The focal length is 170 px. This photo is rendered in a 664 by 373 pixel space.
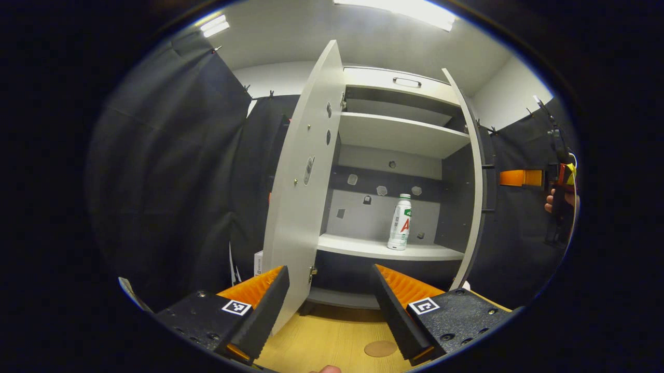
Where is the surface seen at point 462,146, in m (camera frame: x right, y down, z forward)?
(0.502, -0.184, 0.465)

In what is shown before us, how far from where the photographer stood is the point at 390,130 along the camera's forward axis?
1.748 ft

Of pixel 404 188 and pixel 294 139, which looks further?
pixel 404 188

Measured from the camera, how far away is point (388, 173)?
2.263 ft

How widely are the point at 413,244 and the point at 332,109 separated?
0.632 metres

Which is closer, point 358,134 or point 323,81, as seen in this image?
point 323,81

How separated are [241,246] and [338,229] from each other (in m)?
0.644

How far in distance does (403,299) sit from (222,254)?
97.2 centimetres

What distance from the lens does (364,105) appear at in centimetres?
61.2

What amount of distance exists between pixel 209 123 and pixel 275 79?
1.270 metres

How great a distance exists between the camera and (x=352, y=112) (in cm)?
68.7

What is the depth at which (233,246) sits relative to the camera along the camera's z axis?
802 mm

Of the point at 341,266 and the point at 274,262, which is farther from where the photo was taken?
the point at 341,266

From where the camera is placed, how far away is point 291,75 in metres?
1.368

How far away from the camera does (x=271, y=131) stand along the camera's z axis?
0.971 meters

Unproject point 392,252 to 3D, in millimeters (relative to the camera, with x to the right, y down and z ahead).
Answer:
(185, 219, 447)

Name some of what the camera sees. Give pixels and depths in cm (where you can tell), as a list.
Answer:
- cabinet [404,134]: 53.6 cm
- round marker [380,348]
- pale wooden floor [321,342]
- bottle [400,221]: 47.6 cm

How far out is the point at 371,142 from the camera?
662 millimetres
